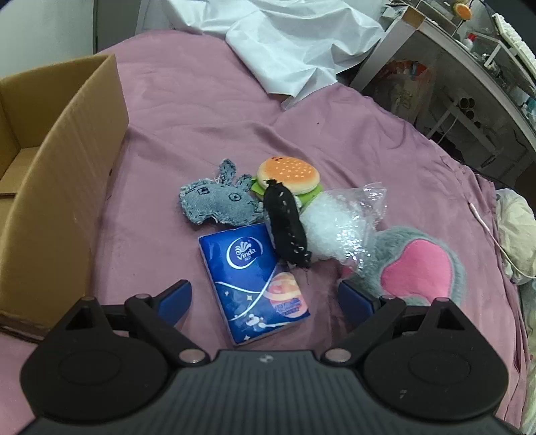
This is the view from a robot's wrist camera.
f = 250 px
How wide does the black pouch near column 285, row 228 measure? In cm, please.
1.7 cm.
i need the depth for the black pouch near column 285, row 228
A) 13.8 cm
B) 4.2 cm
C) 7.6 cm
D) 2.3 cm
A
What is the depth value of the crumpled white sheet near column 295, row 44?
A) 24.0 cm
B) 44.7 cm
B
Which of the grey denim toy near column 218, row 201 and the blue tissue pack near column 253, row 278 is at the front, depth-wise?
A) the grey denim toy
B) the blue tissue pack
B
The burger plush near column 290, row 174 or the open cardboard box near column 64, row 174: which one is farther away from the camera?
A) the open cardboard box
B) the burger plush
B
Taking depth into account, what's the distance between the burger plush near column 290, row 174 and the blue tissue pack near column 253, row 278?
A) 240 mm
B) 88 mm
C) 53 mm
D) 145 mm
B
